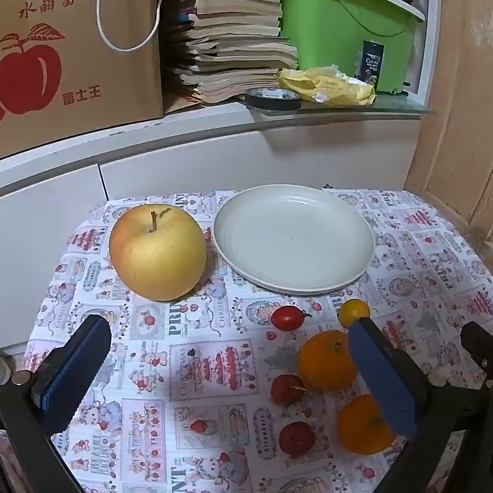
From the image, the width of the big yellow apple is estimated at 0.087 meters.
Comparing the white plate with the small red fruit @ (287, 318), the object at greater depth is the white plate.
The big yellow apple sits 0.226 meters from the camera.
